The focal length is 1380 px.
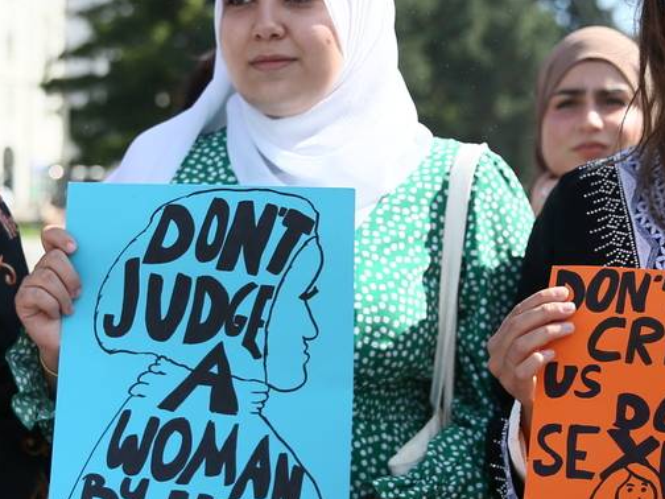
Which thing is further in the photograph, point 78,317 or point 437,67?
point 437,67

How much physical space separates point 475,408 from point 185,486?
0.47 metres

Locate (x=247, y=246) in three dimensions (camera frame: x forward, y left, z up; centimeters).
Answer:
(208, 13, 0)

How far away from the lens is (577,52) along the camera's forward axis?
3.78 meters

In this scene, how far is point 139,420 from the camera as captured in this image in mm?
2043

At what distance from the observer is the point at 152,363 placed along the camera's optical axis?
6.75 feet

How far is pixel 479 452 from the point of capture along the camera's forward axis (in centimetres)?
205

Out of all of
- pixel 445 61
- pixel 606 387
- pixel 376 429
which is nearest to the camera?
pixel 606 387

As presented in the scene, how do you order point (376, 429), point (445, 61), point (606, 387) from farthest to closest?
point (445, 61)
point (376, 429)
point (606, 387)

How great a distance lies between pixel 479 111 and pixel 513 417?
2863 cm

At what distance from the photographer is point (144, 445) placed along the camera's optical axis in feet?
6.68

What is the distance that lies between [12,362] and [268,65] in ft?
2.08

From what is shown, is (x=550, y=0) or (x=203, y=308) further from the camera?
(x=550, y=0)

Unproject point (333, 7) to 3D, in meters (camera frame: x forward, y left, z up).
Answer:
(2.27, 0.00, 0.39)

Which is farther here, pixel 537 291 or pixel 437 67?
pixel 437 67

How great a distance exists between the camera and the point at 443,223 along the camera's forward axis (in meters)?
2.22

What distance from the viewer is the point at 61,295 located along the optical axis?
80.9 inches

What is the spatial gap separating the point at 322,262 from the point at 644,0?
62 centimetres

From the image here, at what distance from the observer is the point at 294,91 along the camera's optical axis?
90.1 inches

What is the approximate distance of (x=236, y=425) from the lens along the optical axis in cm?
203

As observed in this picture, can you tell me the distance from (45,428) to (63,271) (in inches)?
11.0

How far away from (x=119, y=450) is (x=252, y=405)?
0.21 m

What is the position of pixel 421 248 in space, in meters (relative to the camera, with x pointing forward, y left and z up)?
(2.20, -0.14, 0.00)
